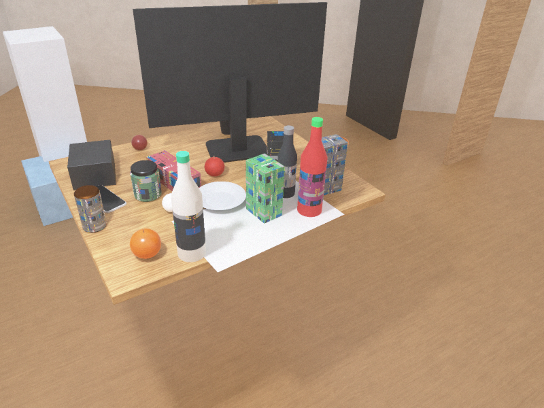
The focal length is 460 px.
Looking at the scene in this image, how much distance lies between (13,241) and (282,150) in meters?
1.776

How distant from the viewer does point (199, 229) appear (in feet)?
3.817

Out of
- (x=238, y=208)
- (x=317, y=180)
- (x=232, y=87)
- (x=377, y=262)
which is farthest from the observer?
(x=377, y=262)

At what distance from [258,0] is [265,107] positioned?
1187 mm

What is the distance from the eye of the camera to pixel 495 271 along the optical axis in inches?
91.81

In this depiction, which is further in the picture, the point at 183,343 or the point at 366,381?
the point at 183,343

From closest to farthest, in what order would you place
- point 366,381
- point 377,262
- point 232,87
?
1. point 232,87
2. point 366,381
3. point 377,262

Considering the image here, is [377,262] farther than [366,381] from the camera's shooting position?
Yes

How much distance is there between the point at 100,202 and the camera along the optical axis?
4.177 ft

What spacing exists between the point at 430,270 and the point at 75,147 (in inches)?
68.28

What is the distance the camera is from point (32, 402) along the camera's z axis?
1684 millimetres

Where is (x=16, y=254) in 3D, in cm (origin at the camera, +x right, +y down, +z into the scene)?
(-129.9, 25.8, 234.2)

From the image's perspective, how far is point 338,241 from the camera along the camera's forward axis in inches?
98.25

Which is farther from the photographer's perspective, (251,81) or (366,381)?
(366,381)

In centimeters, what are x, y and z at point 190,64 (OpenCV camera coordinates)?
(-26.4, -45.4, 149.5)

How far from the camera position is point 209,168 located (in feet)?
5.002

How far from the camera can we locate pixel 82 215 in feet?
4.141

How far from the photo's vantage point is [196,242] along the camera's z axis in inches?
46.37

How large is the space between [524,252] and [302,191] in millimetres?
1709

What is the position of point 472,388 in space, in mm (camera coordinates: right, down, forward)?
(777, 714, 1780)

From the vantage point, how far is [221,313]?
205.6 cm

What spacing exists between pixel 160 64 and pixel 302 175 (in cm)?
59.1

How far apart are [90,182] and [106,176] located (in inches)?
2.07
